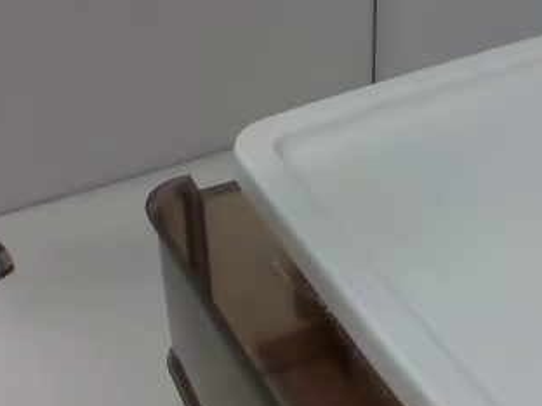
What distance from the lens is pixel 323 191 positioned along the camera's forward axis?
358 mm

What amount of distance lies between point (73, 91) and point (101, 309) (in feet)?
0.528

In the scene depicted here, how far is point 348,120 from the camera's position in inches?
15.41

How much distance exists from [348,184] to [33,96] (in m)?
0.417

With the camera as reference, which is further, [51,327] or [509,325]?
[51,327]

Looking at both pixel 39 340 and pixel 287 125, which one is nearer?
pixel 287 125

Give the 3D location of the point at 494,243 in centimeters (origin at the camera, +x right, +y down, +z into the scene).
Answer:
(6.9, 1.3, 33.6)

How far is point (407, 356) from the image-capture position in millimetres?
297

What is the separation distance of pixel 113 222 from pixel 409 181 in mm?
397

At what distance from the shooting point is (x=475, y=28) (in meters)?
0.754

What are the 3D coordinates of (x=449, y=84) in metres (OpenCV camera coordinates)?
(0.067, -0.045, 0.411)

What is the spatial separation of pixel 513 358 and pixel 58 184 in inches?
21.05

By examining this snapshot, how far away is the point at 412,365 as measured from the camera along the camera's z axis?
0.294 metres

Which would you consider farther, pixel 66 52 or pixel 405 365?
pixel 66 52

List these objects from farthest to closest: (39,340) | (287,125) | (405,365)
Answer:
(39,340) > (287,125) > (405,365)

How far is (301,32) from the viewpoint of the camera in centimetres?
78.1

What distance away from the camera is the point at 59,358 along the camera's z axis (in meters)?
0.641

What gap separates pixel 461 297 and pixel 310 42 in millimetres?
494

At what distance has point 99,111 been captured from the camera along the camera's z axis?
75.5cm

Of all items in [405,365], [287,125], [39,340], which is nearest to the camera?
[405,365]

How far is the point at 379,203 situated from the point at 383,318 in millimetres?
54

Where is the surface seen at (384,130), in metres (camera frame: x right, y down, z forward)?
(0.040, -0.026, 0.384)

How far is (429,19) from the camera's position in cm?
77.3
